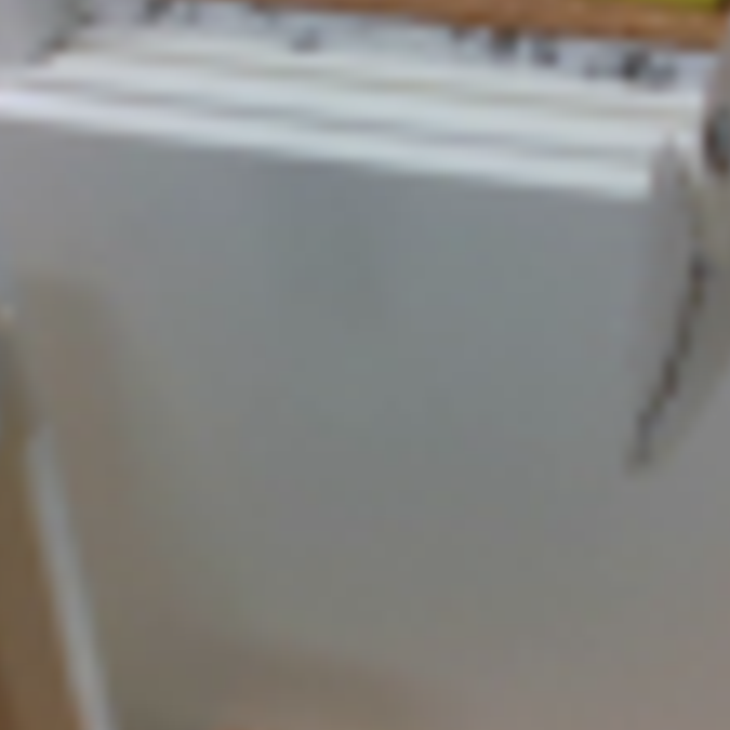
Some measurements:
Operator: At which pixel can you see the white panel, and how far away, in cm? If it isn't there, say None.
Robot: (338, 391), 36.0 cm
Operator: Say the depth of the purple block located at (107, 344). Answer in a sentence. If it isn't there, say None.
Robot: None
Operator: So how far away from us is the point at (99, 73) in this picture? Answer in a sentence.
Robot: The scene depth at the point at (99, 73) is 32.8 cm.
